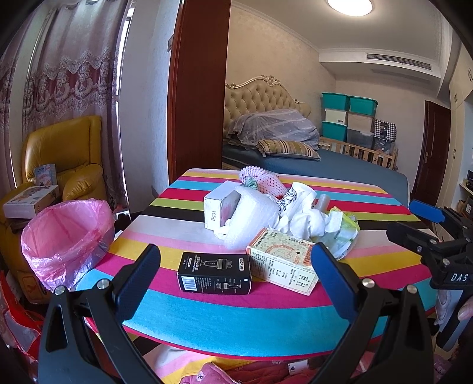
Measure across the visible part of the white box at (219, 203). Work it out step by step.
Real size ≈ 10.4 cm
Edges: (208, 229), (229, 181)
Size in pixels = √((229 - 208)² + (229 - 181)²) = 52 px
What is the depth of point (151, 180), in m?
1.471
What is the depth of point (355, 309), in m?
0.053
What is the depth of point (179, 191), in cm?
48.8
